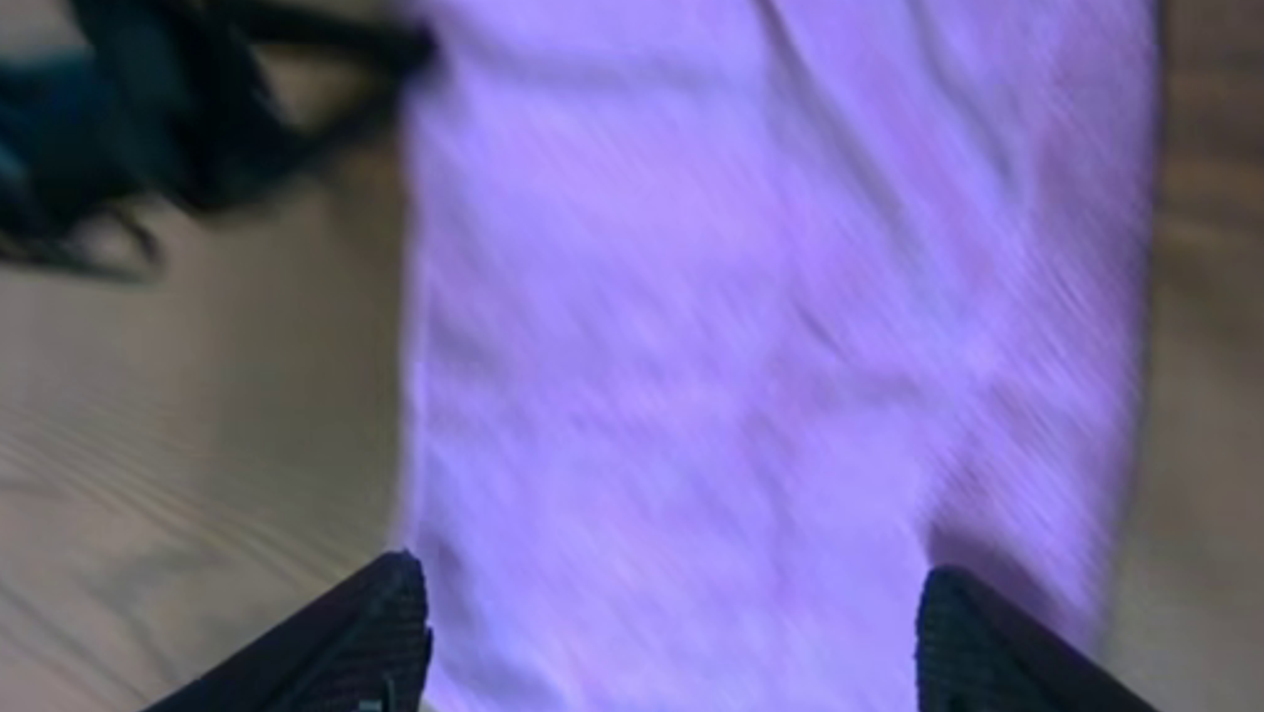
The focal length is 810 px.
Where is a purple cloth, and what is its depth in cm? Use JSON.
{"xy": [784, 142], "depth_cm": 27.9}
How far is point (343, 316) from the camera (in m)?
0.361
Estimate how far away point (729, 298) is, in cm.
28.1
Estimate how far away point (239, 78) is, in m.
0.254
